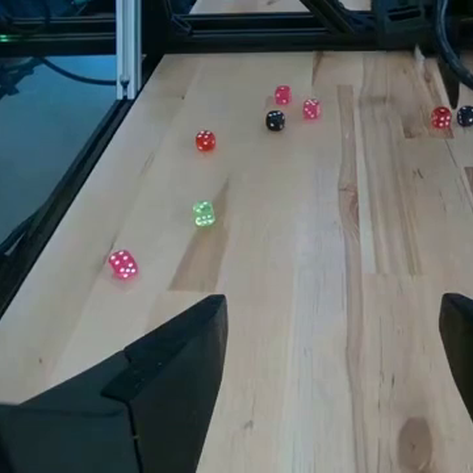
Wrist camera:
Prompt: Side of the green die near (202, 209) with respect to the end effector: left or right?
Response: Left, no doubt.

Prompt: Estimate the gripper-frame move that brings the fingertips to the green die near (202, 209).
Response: It's 8.2 cm to the left, 3.6 cm down and 20.2 cm forward.

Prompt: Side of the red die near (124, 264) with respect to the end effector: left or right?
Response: Left, no doubt.

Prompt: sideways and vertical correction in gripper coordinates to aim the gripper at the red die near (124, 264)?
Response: To line the gripper up with the red die near (124, 264) in its own frame, it should move 12.6 cm to the left and 6.0 cm down.

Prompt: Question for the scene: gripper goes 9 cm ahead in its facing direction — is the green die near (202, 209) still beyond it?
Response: yes

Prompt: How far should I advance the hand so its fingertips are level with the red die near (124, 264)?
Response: Approx. 15.7 cm.

